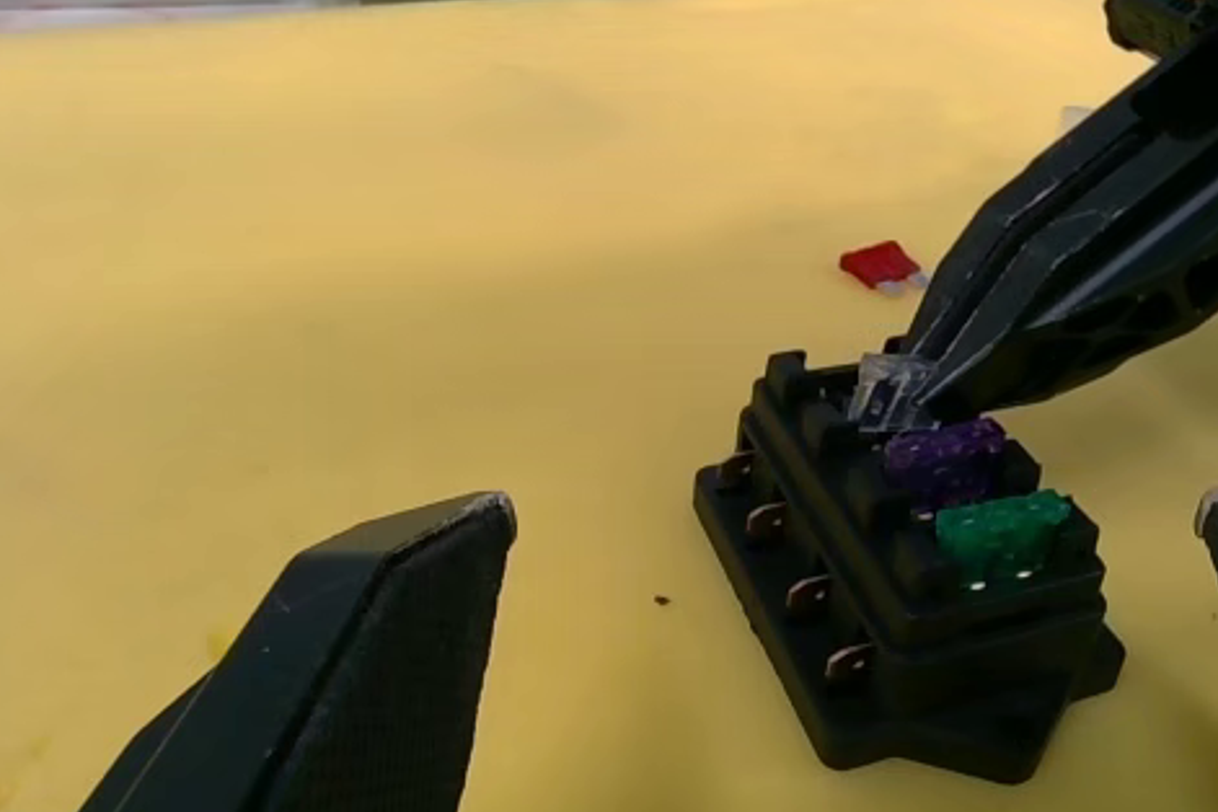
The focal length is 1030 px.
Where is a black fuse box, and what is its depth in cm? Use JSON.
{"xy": [901, 660], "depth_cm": 14.3}
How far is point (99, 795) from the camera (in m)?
0.059
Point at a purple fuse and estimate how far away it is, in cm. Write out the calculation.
Position in the image: (947, 466)
Edge pixels: (889, 478), (1003, 456)
Size in the image = √((1003 − 889)² + (478 − 456)²) = 116 px
True size ≈ 1.8 cm
Depth = focal length × true size / size in the image = 1030 × 1.8 / 116 = 16.0 cm
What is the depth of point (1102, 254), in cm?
14.9
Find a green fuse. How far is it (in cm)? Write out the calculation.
Position in the image: (999, 539)
Edge pixels: (1000, 499), (1014, 575)
Size in the image = √((1014 − 1000)² + (575 − 499)²) = 77 px
True size ≈ 1.1 cm
Depth = focal length × true size / size in the image = 1030 × 1.1 / 77 = 14.7 cm
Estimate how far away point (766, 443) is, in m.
0.181
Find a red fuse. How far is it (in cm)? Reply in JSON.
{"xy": [883, 267], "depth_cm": 26.7}
